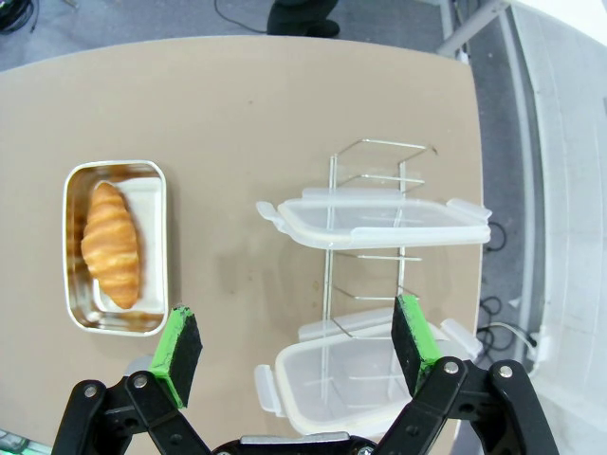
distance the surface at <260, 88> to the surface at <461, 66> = 29.0 cm
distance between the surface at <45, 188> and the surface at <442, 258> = 53.9 cm
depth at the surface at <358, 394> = 39.6 cm
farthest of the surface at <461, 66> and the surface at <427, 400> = The surface at <461, 66>
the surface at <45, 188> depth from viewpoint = 37.3 cm
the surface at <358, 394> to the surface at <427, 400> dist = 35.3 cm
